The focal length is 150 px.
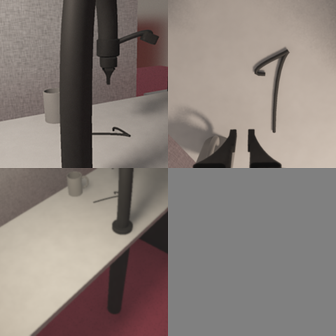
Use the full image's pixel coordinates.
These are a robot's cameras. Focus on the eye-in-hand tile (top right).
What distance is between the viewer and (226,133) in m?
0.316

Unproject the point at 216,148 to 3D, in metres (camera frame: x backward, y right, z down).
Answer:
(-0.290, -0.069, 0.126)

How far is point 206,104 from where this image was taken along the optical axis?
0.288 m

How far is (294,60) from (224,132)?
0.206m

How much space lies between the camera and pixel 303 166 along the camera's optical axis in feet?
1.167

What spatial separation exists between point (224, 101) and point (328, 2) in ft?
0.772

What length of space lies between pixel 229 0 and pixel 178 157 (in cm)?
65.6

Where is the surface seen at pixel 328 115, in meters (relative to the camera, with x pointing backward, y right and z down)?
(-0.292, 0.152, 0.063)

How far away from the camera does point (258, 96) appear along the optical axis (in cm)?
27.7

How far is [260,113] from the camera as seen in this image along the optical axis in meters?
0.293

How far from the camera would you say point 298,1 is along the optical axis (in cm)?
21.1

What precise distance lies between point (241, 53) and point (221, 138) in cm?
18.6

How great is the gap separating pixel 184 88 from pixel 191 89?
0.013 m

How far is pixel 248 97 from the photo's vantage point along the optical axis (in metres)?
0.279

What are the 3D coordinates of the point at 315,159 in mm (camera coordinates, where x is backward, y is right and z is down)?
(-345, 150, 179)

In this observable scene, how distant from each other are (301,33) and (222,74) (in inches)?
5.77

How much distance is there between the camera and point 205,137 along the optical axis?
0.323 metres

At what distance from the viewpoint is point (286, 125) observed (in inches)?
12.01
